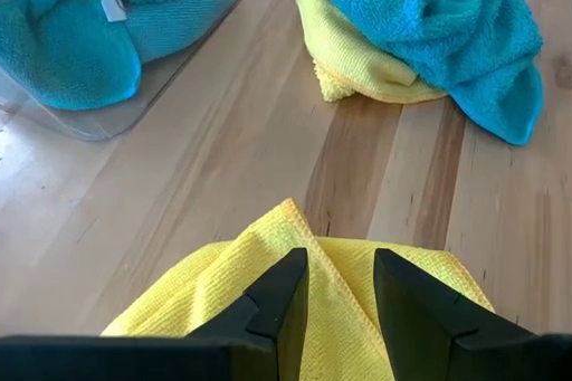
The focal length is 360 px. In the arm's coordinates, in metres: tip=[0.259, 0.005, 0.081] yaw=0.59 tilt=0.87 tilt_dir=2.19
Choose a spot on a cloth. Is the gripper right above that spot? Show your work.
Cloth: pixel (467, 43)
Spot straight below the gripper: (339, 318)
Gap right in the image ≈ 0.089 m
Gap up in the image ≈ 0.168 m
Image right, in the arm's axes = (cos(yaw), sin(yaw)) = (cos(0.59), sin(0.59)) = (0.831, 0.556)
Image up, in the arm's axes = (-sin(yaw), cos(yaw)) = (-0.556, 0.831)
Move = gap right × image right + gap up × image up = 0.089 × (0.831, 0.556) + 0.168 × (-0.556, 0.831) = (-0.019, 0.189) m
New position = tip + move = (0.259, 0.005) + (-0.019, 0.189) = (0.240, 0.194) m
Distance to move = √((-0.019)² + 0.189²) = 0.190 m
Lined up (within 0.02 m)? 0.190 ≥ 0.02, so no
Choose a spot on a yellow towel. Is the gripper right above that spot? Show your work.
Yellow towel: pixel (355, 68)
Spot straight below the gripper: (339, 318)
Gap right in the image ≈ 0.016 m
Gap up in the image ≈ 0.155 m
Image right, in the arm's axes = (cos(yaw), sin(yaw)) = (cos(0.59), sin(0.59)) = (0.831, 0.556)
Image up, in the arm's axes = (-sin(yaw), cos(yaw)) = (-0.556, 0.831)
Move = gap right × image right + gap up × image up = 0.016 × (0.831, 0.556) + 0.155 × (-0.556, 0.831) = (-0.073, 0.138) m
New position = tip + move = (0.259, 0.005) + (-0.073, 0.138) = (0.186, 0.143) m
Distance to move = √((-0.073)² + 0.138²) = 0.156 m
Lined up (within 0.02 m)? 0.156 ≥ 0.02, so no
